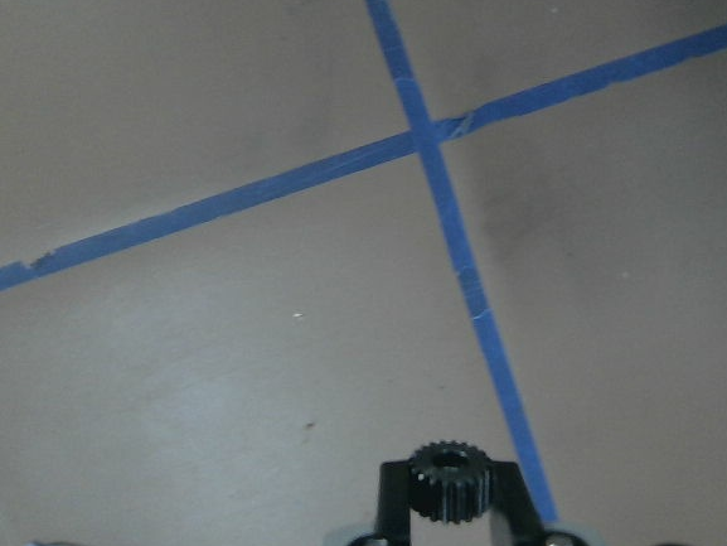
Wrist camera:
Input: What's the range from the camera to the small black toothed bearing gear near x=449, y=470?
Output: It's 15.2 centimeters away.
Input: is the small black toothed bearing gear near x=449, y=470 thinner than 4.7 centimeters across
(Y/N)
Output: Y
